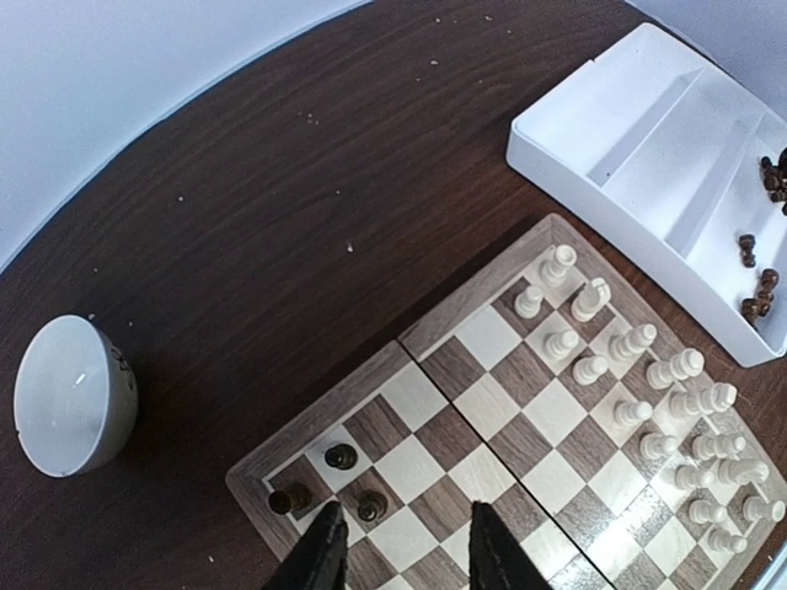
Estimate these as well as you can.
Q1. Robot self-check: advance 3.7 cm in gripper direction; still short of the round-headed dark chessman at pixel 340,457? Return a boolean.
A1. True

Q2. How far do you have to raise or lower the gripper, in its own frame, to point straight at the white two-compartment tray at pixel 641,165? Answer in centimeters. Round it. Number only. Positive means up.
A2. 7

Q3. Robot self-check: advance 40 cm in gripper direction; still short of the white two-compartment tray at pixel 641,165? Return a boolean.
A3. False

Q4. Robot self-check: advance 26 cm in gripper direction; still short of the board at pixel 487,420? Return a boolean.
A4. False

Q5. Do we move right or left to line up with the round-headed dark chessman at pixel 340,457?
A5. left

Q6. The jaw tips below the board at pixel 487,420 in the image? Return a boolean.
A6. True

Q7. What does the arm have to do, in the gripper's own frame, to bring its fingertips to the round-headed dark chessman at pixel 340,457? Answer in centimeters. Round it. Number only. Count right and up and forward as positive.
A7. -4, -7, 9

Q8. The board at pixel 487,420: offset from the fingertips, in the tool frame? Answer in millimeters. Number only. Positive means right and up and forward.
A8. 46, -69, 121

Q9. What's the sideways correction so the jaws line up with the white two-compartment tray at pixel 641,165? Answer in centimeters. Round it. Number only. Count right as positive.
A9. 20

